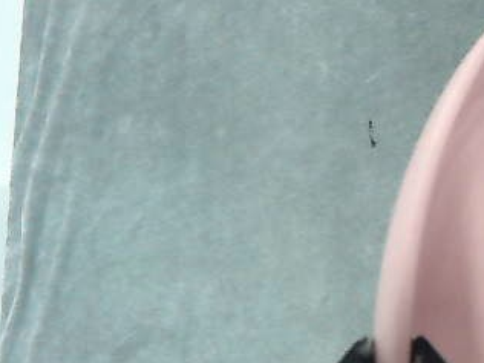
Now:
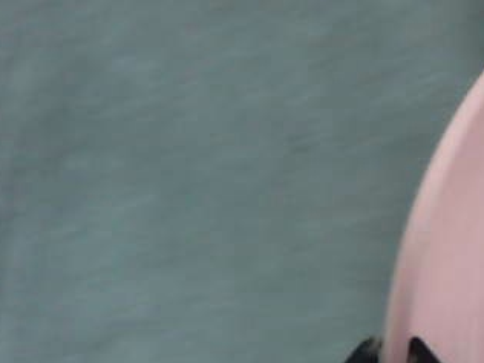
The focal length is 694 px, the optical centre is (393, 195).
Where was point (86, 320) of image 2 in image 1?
[114, 313]
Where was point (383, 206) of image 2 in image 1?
hidden
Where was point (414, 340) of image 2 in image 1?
on the gripper
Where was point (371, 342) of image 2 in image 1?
on the gripper
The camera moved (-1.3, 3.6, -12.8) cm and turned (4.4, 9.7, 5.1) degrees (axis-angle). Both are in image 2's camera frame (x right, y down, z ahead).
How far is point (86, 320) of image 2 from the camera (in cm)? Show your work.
Same point in image 1: (114, 313)
Lens distortion: small
Corrected for the turn = (114, 313) rotated by (-4.4, -9.7, -5.1) degrees = (-25, 415)
Shift in x = -25 - 86 = -111 px
Pixels from centre = -25 - 393 = -418 px
Depth = (focal length * move right - pixels from centre * move ahead) / shift = (694 * (-1.3) - (-418) * (-12.8)) / (-111) = (-902.2 - 5350.4) / (-111) = -6252.6 / (-111) = 56.3 cm
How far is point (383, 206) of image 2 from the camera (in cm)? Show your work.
Same point in image 1: hidden, so can't triangulate
Depth by eye ≈ 47.3 cm
